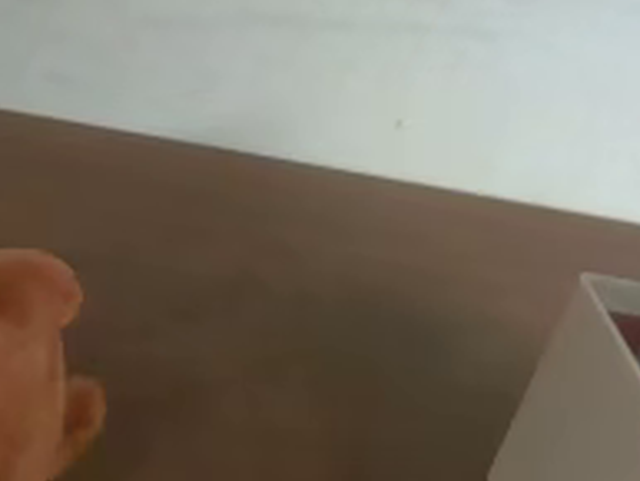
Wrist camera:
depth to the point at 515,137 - 65.2cm
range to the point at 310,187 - 61.2cm
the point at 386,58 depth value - 61.9cm
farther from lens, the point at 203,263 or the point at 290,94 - the point at 290,94
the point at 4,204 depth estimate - 50.8cm
